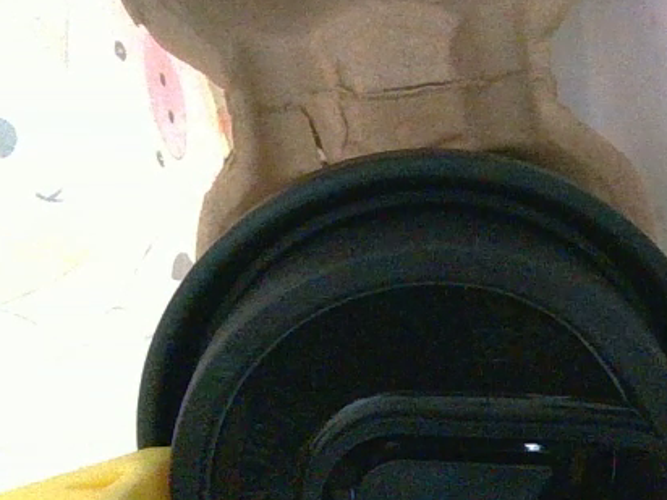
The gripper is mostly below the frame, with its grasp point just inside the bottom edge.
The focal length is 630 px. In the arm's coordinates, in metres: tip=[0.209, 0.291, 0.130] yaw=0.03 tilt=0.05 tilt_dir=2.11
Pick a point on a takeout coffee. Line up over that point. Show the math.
Takeout coffee: pixel (436, 398)
Spot straight below the gripper: (435, 476)
Gap right in the picture: about 0.001 m
Gap up in the picture: about 0.021 m
Picture right, in the arm's axes = (cos(yaw), sin(yaw)) = (cos(0.03), sin(0.03)) = (1.000, 0.030)
Picture up, in the arm's axes = (-sin(yaw), cos(yaw)) = (-0.030, 1.000)
Move = gap right * picture right + gap up * picture up = 0.001 * (1.000, 0.030) + 0.021 * (-0.030, 1.000) = (0.000, 0.021) m
New position = tip + move = (0.209, 0.291) + (0.000, 0.021) = (0.209, 0.312) m
Length of the move = sqrt(0.000^2 + 0.021^2) = 0.021 m
Lined up already (within 0.02 m)? 0.021 >= 0.02, so no
